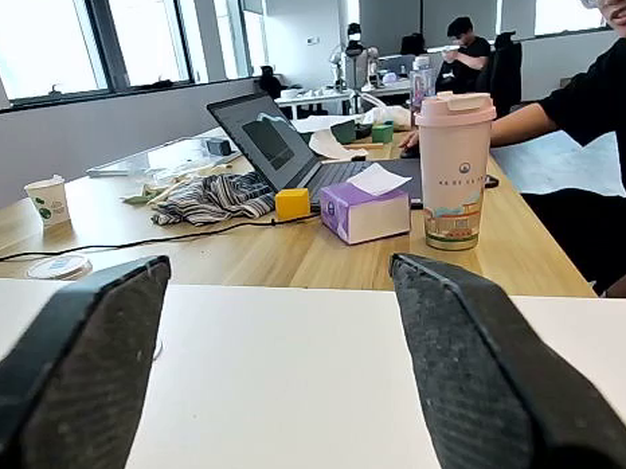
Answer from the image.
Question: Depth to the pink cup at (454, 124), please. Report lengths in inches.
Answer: About 18.6 inches.

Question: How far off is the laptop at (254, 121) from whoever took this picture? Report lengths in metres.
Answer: About 0.916 metres.

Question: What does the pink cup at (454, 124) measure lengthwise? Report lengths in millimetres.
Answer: About 186 millimetres.

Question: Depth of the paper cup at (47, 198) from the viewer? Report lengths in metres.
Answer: About 0.873 metres.

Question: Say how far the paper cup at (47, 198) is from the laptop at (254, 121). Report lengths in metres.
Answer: About 0.477 metres.

